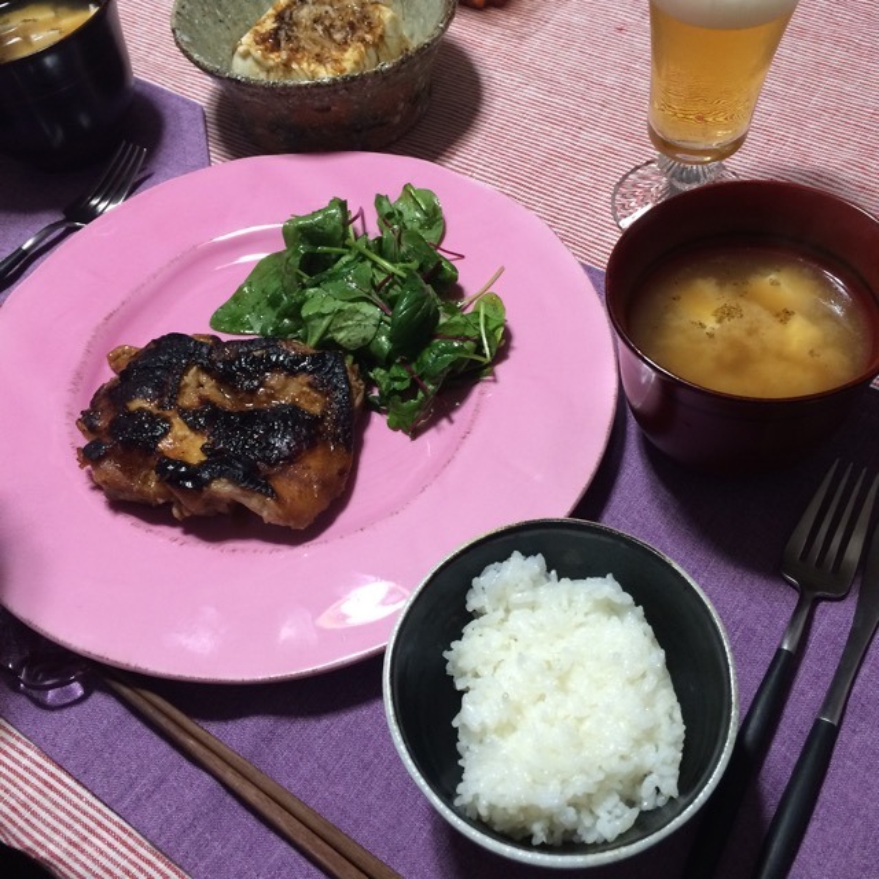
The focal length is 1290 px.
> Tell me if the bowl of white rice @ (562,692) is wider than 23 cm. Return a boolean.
False
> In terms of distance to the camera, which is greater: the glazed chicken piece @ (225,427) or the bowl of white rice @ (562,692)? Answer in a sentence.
In this photo, of the glazed chicken piece @ (225,427) and the bowl of white rice @ (562,692), the more distant one is the glazed chicken piece.
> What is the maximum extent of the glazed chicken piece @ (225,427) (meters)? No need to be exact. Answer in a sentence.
Tip to tip, the glazed chicken piece @ (225,427) measures about 0.12 m.
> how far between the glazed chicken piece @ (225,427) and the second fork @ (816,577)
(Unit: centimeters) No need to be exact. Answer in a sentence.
The glazed chicken piece @ (225,427) and the second fork @ (816,577) sit about 25 cm from each other.
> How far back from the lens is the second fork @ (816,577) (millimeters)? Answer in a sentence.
The camera is separated from the second fork @ (816,577) by 515 mm.
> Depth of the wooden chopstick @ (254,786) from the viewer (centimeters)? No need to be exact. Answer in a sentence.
The wooden chopstick @ (254,786) lies at roughly 48 cm from the camera.
